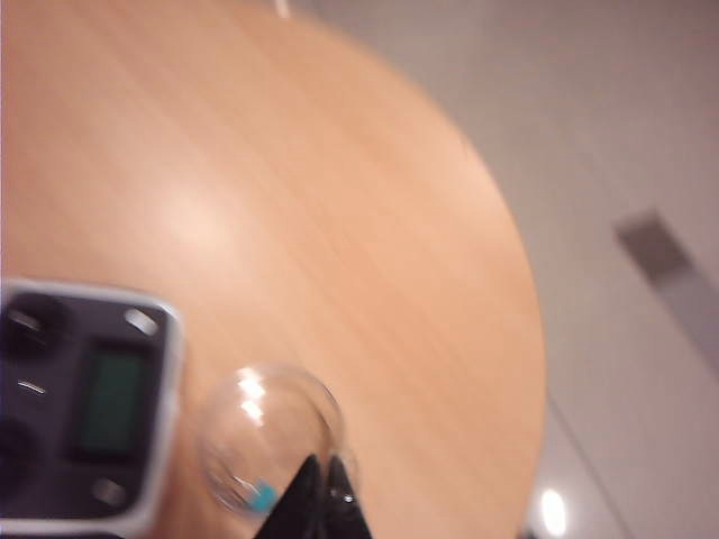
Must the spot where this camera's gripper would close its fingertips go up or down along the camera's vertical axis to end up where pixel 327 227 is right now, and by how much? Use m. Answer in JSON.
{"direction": "up", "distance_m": 0.078}

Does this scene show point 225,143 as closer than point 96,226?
No

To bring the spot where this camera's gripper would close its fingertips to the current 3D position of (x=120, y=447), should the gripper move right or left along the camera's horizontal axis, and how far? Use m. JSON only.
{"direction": "left", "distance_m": 0.156}

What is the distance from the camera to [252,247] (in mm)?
490

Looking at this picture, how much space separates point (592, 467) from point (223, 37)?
115.8cm

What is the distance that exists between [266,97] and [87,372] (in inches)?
14.32

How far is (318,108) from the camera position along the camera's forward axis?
0.595 metres

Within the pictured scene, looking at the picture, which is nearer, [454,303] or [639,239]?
[454,303]

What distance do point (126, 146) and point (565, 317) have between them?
118.4 centimetres

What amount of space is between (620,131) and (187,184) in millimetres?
1706

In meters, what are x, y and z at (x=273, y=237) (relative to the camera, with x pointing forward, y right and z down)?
(0.499, -0.090, -0.030)

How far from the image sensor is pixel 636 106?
1.872 m

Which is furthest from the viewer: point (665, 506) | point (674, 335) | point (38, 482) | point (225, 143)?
point (674, 335)

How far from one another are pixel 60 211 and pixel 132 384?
0.695 feet

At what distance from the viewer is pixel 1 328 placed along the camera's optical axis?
36.0 cm

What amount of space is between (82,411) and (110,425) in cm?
2.1

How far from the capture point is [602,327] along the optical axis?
137.9 cm

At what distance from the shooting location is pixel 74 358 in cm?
36.2

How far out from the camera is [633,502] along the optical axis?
1156 millimetres

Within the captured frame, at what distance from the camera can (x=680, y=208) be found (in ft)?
5.407

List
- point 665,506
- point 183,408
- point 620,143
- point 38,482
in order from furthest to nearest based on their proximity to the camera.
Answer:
point 620,143 > point 665,506 > point 183,408 > point 38,482

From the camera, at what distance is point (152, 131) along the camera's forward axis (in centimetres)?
54.0

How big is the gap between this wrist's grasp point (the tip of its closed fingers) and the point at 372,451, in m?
0.336

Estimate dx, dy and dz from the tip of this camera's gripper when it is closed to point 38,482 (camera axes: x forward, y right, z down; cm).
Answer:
(22.5, -19.7, 9.8)

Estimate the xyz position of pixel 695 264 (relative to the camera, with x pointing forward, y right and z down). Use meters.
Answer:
(1.540, 0.990, -0.010)

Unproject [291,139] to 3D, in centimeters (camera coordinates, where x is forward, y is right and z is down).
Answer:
(56.4, -8.2, -14.2)

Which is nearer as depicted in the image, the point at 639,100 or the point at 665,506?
the point at 665,506
